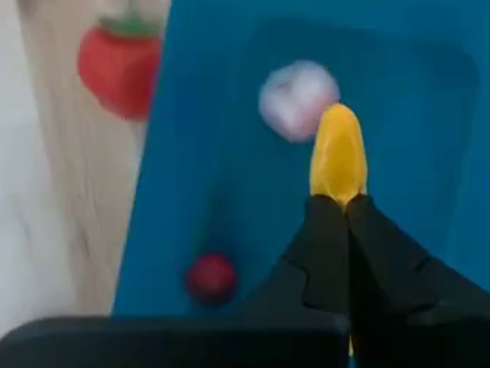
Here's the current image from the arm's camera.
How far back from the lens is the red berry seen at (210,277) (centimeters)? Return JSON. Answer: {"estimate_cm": 21.1}
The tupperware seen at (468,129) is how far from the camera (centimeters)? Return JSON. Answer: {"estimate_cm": 20.8}
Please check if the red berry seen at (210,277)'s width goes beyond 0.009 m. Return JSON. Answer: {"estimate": true}
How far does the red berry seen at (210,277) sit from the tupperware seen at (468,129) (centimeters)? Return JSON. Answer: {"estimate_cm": 13.0}
